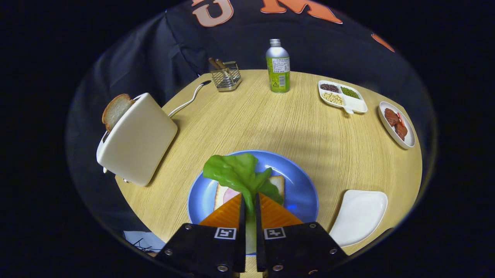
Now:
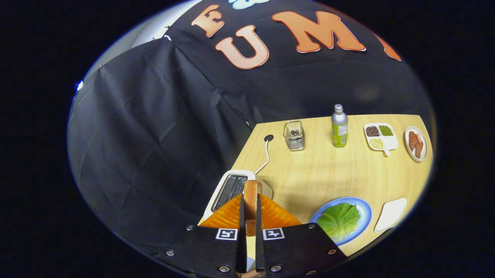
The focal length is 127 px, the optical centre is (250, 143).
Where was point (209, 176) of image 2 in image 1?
hidden
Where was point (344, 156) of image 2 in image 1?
[281, 102]
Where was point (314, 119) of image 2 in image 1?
[261, 70]
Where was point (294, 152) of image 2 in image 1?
[221, 93]
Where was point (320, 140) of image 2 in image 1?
[257, 84]
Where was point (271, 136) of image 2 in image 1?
[209, 81]
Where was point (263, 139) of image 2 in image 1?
[199, 84]
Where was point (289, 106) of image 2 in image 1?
[242, 60]
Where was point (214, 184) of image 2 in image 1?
hidden
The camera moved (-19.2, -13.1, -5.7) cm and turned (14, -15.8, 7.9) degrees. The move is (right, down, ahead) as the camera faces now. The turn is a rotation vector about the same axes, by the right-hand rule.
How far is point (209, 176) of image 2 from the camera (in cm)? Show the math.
Same point in image 1: hidden, so can't triangulate
Estimated depth ~ 89.1 cm
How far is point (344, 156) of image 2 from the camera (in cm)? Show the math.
Same point in image 1: (281, 102)
Lens distortion: too large to triangulate
Estimated depth ~ 38.3 cm
